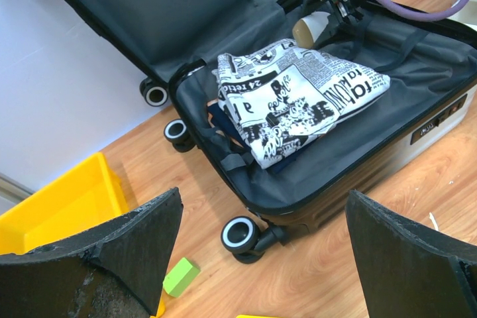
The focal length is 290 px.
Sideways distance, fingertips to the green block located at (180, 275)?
0.123 metres to the left to line up with the green block located at (180, 275).

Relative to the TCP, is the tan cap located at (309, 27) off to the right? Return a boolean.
True

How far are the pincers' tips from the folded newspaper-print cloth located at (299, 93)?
Around 0.340 metres to the folded newspaper-print cloth located at (299, 93).

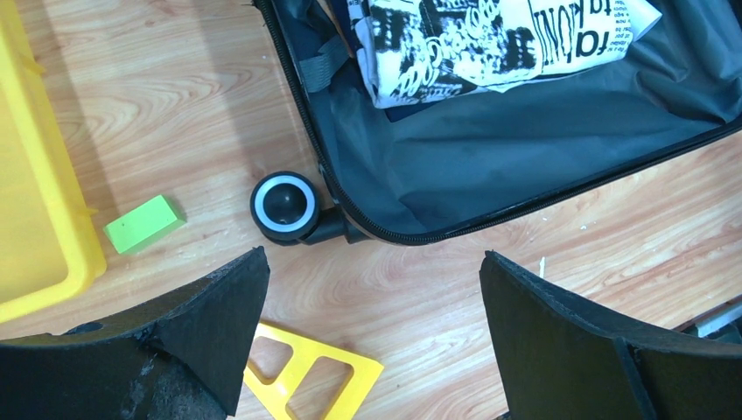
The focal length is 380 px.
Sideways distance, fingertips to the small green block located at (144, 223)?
0.181 metres to the left to line up with the small green block located at (144, 223).

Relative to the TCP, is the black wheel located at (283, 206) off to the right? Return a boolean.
False

